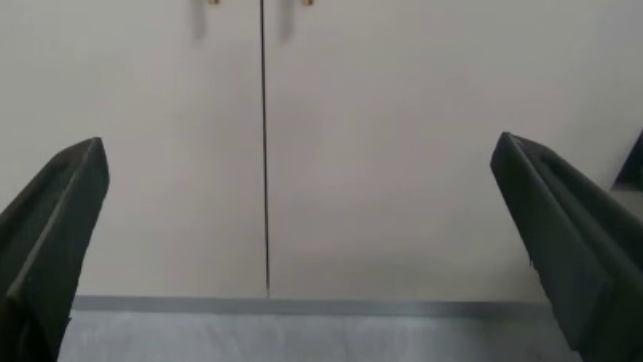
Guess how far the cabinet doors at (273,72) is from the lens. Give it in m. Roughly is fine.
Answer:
0.53 metres.
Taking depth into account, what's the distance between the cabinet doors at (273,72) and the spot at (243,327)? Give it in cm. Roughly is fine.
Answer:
51 centimetres.
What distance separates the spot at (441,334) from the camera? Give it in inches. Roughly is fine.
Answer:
35 inches.
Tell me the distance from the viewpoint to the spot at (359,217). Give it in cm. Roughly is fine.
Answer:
68 centimetres.
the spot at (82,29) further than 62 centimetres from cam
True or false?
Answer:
False.
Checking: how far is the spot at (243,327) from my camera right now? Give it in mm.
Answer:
883 millimetres.
